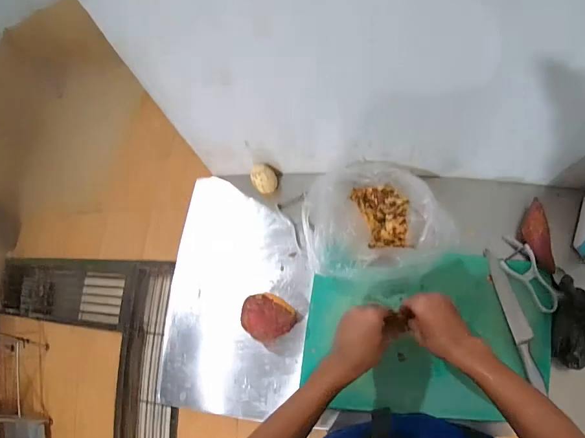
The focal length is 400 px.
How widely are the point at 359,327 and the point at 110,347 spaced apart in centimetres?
153.4

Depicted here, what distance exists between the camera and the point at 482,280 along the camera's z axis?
0.657m

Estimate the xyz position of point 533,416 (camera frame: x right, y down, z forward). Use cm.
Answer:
(29.0, 23.5, 37.5)

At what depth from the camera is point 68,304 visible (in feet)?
6.587

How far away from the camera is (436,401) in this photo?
0.594 meters

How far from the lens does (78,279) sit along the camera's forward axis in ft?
6.672

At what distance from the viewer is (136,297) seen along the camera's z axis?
1.750 metres

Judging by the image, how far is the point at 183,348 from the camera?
745 mm

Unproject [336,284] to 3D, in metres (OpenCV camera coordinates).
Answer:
(0.079, 0.119, 0.706)

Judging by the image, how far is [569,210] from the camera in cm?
69.3

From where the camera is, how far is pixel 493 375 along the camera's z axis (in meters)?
0.444

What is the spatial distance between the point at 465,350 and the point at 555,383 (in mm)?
424

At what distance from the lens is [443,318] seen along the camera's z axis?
0.517 metres

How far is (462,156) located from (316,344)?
17.35 inches

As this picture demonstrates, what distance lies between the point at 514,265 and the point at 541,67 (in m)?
0.371

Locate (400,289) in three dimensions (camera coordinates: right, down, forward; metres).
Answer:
(0.191, 0.123, 0.678)

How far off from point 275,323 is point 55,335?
71.61 inches
